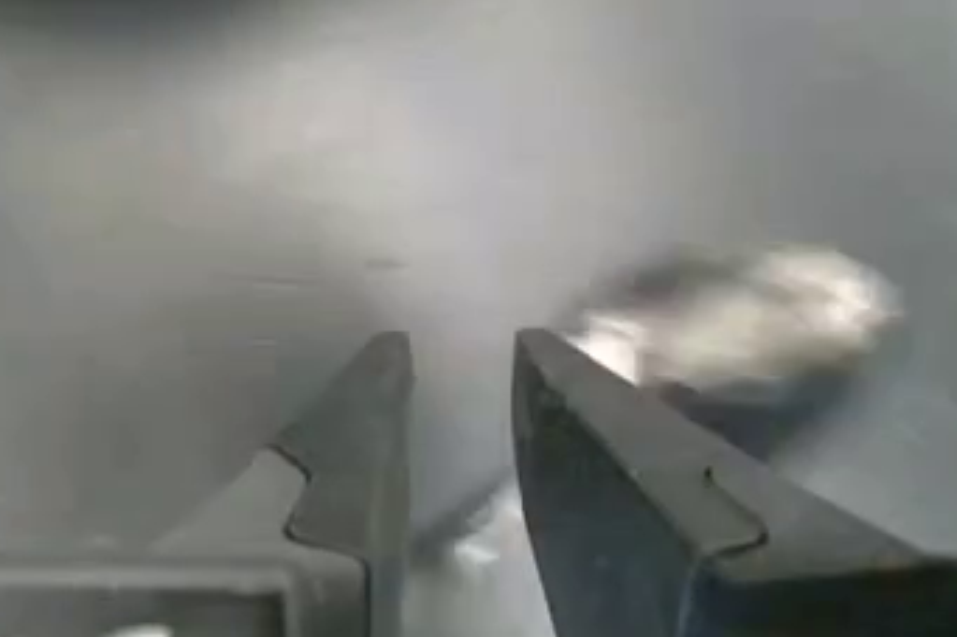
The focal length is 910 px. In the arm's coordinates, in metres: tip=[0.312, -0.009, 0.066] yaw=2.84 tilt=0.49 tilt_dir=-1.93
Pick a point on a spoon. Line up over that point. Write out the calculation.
Spoon: pixel (736, 321)
Going straight down, the gripper lands at: (409, 352)
Offset right in the picture ≈ 0.069 m
Offset up in the picture ≈ 0.007 m
Picture right, in the arm's axes = (cos(yaw), sin(yaw)) = (cos(2.84), sin(2.84)) = (-0.955, 0.297)
Picture up, in the arm's axes = (-sin(yaw), cos(yaw)) = (-0.297, -0.955)
Move = offset right × picture right + offset up × picture up = 0.069 × (-0.955, 0.297) + 0.007 × (-0.297, -0.955) = (-0.068, 0.014) m
New position = tip + move = (0.312, -0.009) + (-0.068, 0.014) = (0.244, 0.005) m
Length of the move = √((-0.068)² + 0.014²) = 0.069 m
Lined up before the move (within 0.02 m)? 0.069 ≥ 0.02, so no
